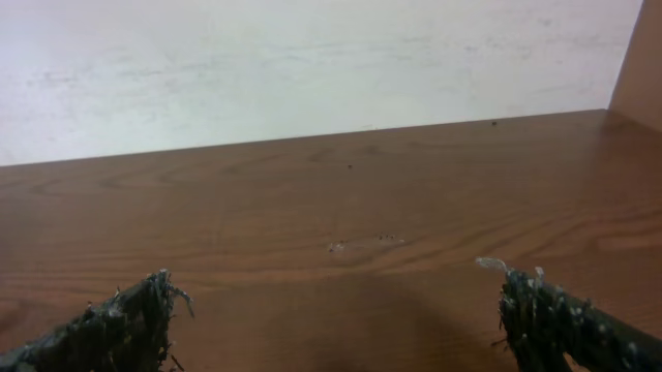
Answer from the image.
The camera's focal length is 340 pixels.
I need to know: is the spot at pixel (x=322, y=141) nearer the camera than the spot at pixel (x=447, y=314) is?
Answer: No
The spot at pixel (x=183, y=241) vs the spot at pixel (x=640, y=292), which is nearer the lens?
Answer: The spot at pixel (x=640, y=292)
does the camera sit more than 100 cm from the pale wall near (x=311, y=62)
Answer: No
What's the depth of the spot at pixel (x=502, y=97) in this frame in cm?
Answer: 58.0 cm
In this picture, how far from the camera is the spot at pixel (x=369, y=38) in cm?
Answer: 52.0 cm
is the spot at pixel (x=380, y=104) closer than 80 cm to the camera
Answer: Yes
If I drew a straight line from the spot at pixel (x=183, y=241) to the pale wall near (x=311, y=62), how long would it be in cm?
Answer: 33.1 cm
